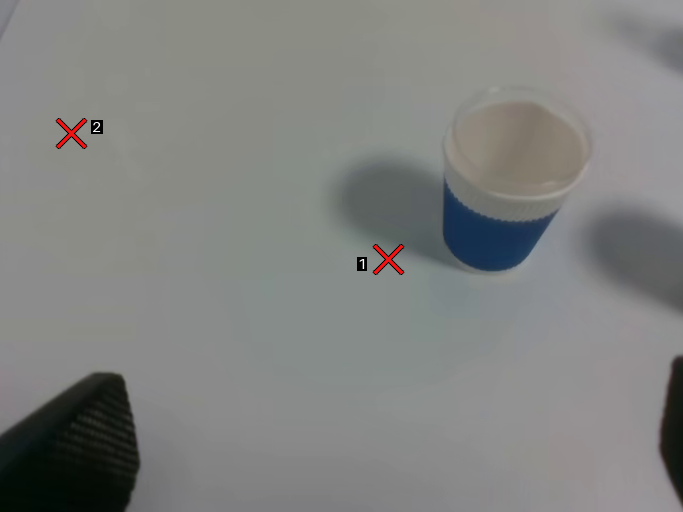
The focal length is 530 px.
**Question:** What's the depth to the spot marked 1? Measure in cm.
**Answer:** 37.6 cm.

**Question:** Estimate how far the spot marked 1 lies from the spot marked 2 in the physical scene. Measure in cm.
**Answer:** 28.4 cm.

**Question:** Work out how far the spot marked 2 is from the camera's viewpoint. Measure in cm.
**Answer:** 43.9 cm.

